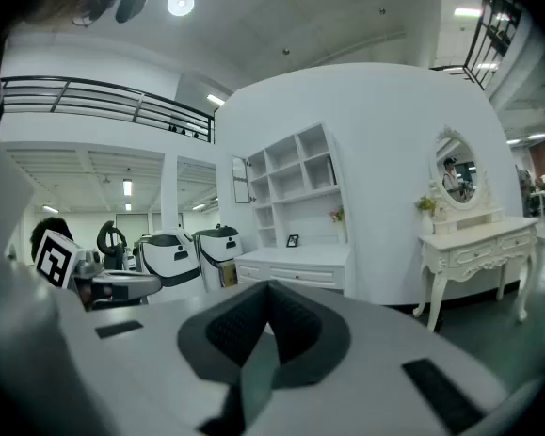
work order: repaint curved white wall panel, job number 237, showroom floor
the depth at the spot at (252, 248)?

6.9 ft.

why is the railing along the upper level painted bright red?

the railing up there is actually black, not red.

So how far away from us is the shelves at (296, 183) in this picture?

5.2 ft.

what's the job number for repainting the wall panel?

the job number is 237.

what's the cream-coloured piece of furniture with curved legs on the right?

a dressing table

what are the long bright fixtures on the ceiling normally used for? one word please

lighting

